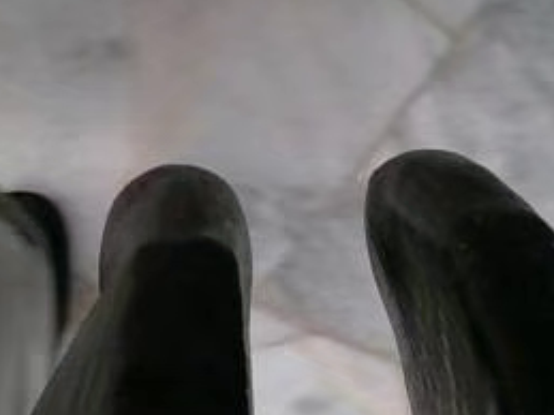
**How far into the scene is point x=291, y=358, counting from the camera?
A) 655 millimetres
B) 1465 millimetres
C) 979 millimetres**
A

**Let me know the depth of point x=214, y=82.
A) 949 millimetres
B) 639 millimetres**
B

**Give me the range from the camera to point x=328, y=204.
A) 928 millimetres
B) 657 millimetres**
B

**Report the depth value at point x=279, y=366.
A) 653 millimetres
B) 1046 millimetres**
A

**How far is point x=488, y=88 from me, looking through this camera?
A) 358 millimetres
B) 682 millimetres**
B

